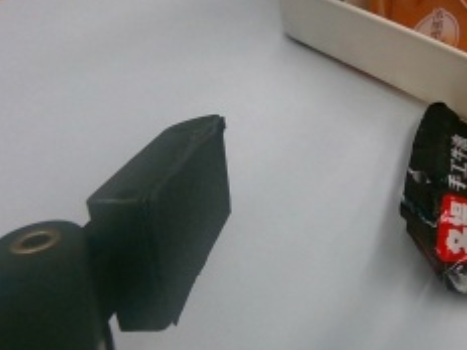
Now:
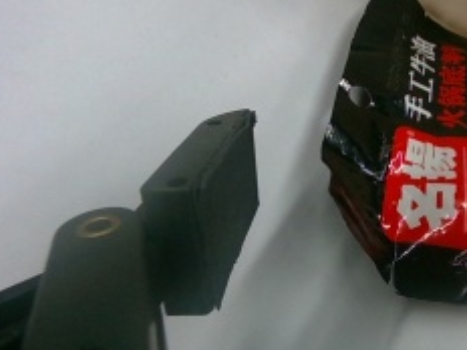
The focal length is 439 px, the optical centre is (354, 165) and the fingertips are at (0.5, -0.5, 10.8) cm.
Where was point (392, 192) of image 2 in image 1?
[443, 234]
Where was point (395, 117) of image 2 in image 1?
[442, 189]
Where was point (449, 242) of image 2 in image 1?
out of view
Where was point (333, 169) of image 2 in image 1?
[407, 220]
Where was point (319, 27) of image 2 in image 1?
[391, 133]
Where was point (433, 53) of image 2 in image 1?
out of view
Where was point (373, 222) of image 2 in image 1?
[432, 251]
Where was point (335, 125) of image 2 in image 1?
[406, 195]
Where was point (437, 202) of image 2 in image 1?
out of view
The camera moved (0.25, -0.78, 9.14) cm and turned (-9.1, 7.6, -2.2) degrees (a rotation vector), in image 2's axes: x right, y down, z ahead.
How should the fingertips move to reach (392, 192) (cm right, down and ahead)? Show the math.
In image 1: (443, 234)
Lens distortion: small
Corrected for the turn = (443, 234) rotated by (9.1, -7.6, 2.2) degrees = (381, 165)
Disparity in y = 165 - 192 = -27 px
Pixels from centre = 165 - 165 = 0 px
Depth = (focal length * move down - pixels from centre * move ahead) / disparity = (439 * (-0.78) - 0 * 9.14) / (-27) = (-342.42 - 0) / (-27) = -342.42 / (-27) = 12.7 cm
Right of the camera = (x - centre x) * depth / focal length = (392 - 354) * 12.7 / 439 = 1.1 cm
Down from the camera = (y - centre y) * depth / focal length = (192 - 165) * 12.7 / 439 = 0.8 cm
From the fingertips = (right, down, depth) - fingertips = (1.1, 0.8, 12.7) - (0.5, -0.5, 10.8) = (0.6, 1.3, 1.9) cm
Between the fingers? maybe
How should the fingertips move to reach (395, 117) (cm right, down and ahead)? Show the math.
In image 1: (442, 189)
Lens distortion: small, but the point shifts too little to triangulate reliably
Depth ≈ 14.2 cm
Right of the camera = (x - centre x) * depth / focal length = (395 - 354) * 14.2 / 439 = 1.3 cm
Down from the camera = (y - centre y) * depth / focal length = (117 - 165) * 14.2 / 439 = -1.6 cm
From the fingertips = (right, down, depth) - fingertips = (1.3, -1.6, 14.2) - (0.5, -0.5, 10.8) = (0.8, -1.1, 3.4) cm
Between the fingers? no
